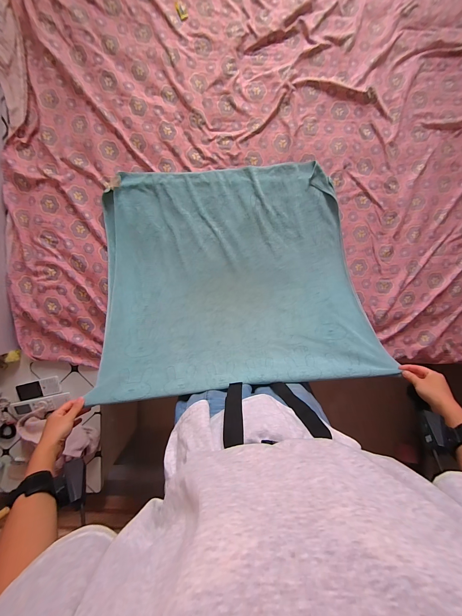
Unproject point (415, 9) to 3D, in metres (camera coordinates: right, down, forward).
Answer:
(0.549, -0.887, 0.745)

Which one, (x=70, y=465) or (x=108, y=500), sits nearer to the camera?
(x=70, y=465)

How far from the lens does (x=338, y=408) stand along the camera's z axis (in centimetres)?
145.7

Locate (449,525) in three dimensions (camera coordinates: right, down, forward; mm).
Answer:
(154, 152, 176)

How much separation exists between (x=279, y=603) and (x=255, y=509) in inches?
2.30

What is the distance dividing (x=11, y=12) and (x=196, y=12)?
50.3cm

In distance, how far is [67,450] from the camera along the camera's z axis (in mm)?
732

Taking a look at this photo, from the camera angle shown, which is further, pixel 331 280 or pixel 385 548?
pixel 331 280

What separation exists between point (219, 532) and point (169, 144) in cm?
86.8

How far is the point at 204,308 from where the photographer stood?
76.0 centimetres

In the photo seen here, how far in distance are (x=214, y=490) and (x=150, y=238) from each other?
68.5 centimetres

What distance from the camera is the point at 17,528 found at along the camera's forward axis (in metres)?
0.322

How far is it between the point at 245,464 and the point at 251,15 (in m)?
1.097

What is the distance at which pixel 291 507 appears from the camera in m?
0.200

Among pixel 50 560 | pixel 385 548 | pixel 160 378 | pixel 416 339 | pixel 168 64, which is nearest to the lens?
pixel 385 548

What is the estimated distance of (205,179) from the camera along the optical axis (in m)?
0.750

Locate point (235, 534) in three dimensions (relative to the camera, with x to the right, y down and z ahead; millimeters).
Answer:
(3, 161, 177)

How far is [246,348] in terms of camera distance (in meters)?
0.723

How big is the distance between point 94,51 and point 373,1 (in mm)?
824

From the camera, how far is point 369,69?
74.3cm

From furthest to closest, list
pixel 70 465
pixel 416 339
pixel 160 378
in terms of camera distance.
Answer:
1. pixel 416 339
2. pixel 160 378
3. pixel 70 465

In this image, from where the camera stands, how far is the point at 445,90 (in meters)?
0.772

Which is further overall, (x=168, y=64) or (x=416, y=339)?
(x=416, y=339)
